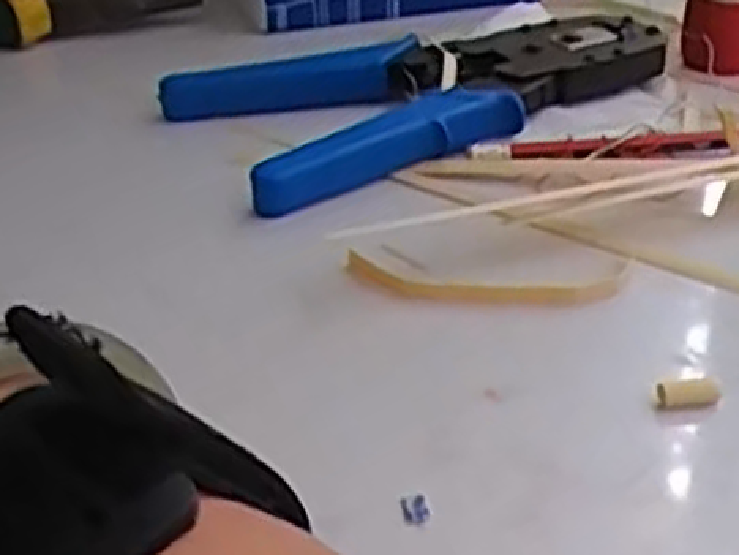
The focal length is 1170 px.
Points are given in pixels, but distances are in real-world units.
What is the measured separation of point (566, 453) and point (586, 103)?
217 mm

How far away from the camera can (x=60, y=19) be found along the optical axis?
53.9 centimetres

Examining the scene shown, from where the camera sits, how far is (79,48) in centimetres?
54.7

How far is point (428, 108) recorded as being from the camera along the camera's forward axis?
16.04 inches

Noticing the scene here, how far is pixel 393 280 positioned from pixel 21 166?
241 mm

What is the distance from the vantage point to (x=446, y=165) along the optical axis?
0.406 metres

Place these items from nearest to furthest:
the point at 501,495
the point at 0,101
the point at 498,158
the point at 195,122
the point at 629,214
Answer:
1. the point at 501,495
2. the point at 629,214
3. the point at 498,158
4. the point at 195,122
5. the point at 0,101

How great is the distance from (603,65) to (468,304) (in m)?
0.161

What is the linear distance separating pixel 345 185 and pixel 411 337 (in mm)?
91

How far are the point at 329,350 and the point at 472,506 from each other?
0.078m

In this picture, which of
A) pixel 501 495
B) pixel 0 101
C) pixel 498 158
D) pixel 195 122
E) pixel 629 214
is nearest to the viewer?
pixel 501 495

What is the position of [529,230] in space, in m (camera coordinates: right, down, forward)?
(0.049, -0.014, 0.353)

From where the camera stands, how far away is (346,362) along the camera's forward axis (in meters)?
0.314

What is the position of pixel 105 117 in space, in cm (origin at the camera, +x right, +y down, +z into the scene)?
(-10.4, -6.3, 47.0)

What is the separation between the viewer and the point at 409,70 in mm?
452

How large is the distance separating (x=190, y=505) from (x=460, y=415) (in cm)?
13.6

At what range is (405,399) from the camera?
0.294 m

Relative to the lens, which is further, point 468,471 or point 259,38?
point 259,38

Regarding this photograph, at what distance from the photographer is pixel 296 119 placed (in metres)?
0.460

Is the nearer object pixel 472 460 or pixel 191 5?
pixel 472 460

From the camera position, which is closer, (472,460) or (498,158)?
(472,460)

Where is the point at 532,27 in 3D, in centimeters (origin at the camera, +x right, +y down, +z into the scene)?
(6.8, -10.3, 48.1)

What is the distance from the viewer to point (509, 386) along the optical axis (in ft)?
0.956
